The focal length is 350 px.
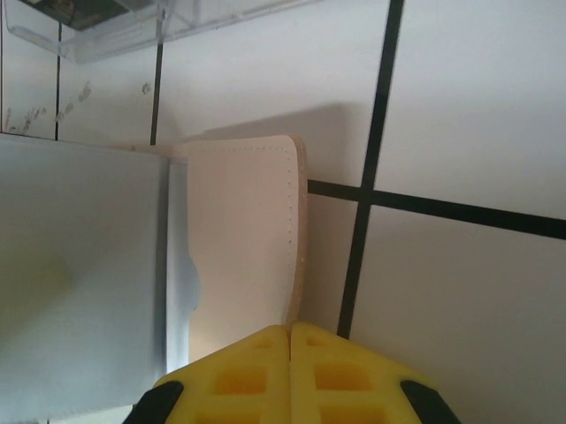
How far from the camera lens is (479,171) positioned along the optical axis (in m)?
0.077

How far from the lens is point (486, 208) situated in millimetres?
77

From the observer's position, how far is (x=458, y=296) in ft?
0.267

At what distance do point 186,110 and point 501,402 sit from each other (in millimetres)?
133

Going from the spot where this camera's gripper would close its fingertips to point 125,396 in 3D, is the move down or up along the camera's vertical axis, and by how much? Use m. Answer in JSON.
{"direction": "down", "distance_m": 0.034}

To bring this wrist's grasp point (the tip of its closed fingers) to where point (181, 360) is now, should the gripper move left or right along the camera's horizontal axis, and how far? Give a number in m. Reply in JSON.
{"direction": "left", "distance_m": 0.042}

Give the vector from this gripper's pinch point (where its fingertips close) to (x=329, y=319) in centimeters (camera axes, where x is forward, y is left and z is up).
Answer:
(0.9, -1.2, 0.4)

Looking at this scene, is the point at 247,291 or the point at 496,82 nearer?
the point at 496,82

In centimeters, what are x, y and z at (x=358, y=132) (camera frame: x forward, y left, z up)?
(9.4, -2.0, 2.2)

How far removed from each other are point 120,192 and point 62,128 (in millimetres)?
120

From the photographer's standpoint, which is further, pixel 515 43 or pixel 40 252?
pixel 40 252

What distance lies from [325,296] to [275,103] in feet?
0.201

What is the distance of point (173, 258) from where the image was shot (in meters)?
0.133

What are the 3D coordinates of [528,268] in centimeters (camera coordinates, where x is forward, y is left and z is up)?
(7.3, -5.2, -1.1)

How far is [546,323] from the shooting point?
7.2cm

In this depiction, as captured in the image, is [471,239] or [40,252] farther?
[40,252]

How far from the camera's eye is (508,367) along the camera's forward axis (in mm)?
76

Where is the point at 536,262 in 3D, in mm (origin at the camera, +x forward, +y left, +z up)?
(72, -53, -10)

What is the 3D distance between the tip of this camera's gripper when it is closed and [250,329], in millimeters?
20

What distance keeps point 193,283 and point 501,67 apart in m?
0.111

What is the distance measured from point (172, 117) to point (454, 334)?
0.124 metres

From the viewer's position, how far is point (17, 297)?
0.103 m

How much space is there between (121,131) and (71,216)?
6.9 cm

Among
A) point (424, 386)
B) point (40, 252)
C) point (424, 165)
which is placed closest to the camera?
point (424, 386)

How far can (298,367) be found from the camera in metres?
0.068

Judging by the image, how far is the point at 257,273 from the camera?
0.345ft

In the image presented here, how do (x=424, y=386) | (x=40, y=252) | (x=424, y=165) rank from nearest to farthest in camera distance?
(x=424, y=386)
(x=424, y=165)
(x=40, y=252)
